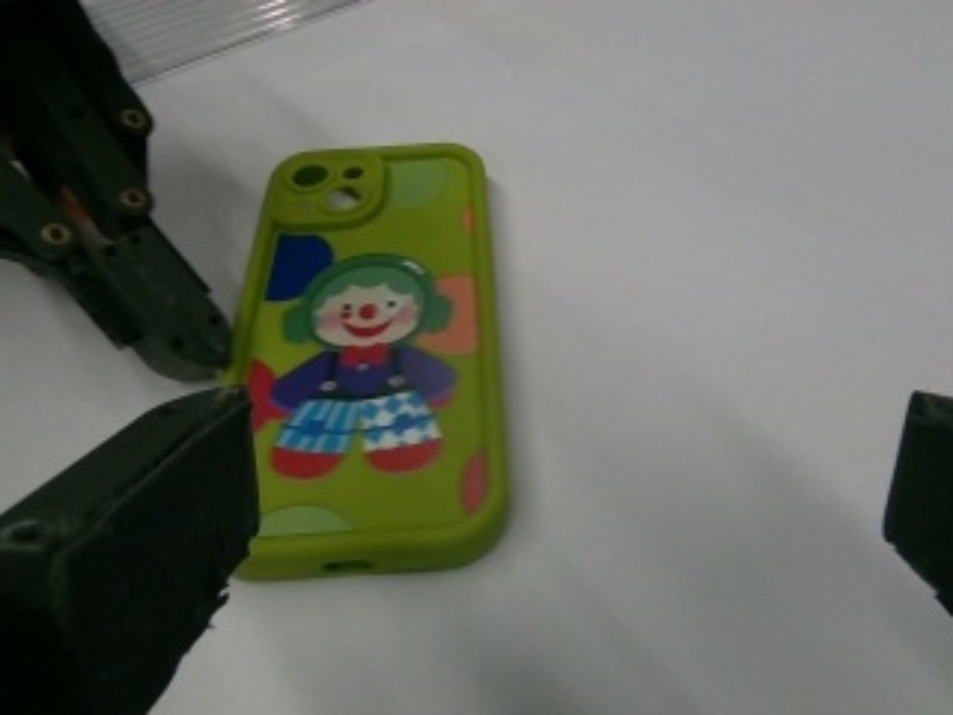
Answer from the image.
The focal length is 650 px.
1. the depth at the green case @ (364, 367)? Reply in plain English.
From the viewpoint of this photo, the green case @ (364, 367) is 176 millimeters away.
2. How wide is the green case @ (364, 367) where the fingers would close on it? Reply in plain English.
To grasp the green case @ (364, 367), the gripper must open about 72 millimeters.
